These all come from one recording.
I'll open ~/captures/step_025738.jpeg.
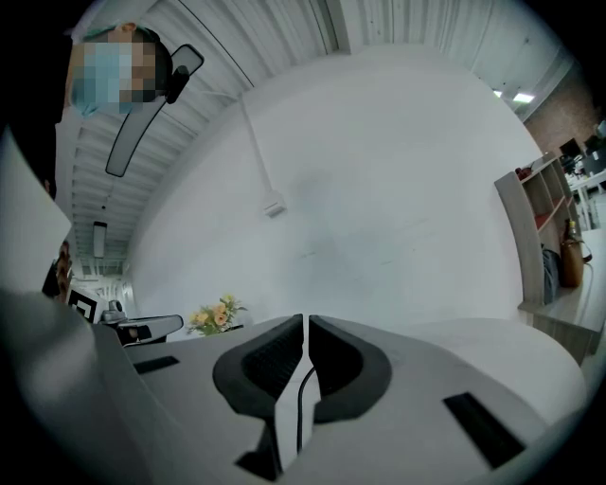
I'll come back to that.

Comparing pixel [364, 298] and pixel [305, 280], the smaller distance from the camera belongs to pixel [364, 298].
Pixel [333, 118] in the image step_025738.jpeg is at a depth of five hundred eighty-six millimetres.
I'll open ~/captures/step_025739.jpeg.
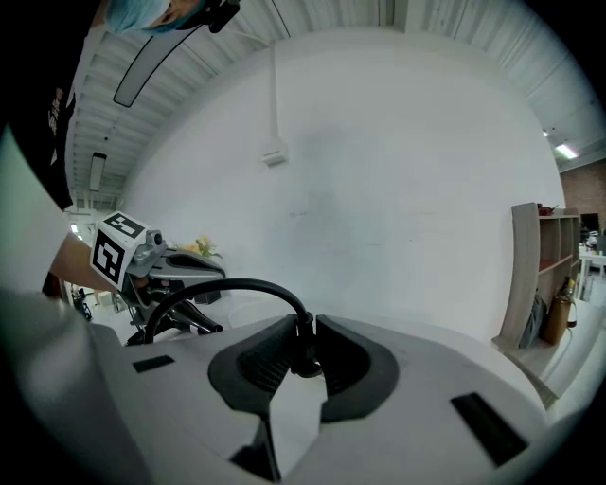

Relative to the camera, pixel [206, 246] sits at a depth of four hundred fifty-three millimetres.
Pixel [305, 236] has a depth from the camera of five hundred ten millimetres.
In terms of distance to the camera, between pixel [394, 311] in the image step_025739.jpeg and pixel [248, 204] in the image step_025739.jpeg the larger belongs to pixel [248, 204] in the image step_025739.jpeg.
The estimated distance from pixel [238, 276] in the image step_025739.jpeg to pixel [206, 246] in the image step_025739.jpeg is two hundred eighteen millimetres.
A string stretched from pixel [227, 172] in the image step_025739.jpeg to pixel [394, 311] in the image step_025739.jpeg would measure nine hundred twenty-seven millimetres.
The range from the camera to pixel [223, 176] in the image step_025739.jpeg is six hundred twenty-six millimetres.
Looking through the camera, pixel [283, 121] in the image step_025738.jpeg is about six hundred eighty-eight millimetres away.
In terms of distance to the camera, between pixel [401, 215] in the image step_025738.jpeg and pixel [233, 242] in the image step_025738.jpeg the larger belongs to pixel [233, 242] in the image step_025738.jpeg.
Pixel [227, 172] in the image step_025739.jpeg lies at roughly six hundred eighteen millimetres from the camera.
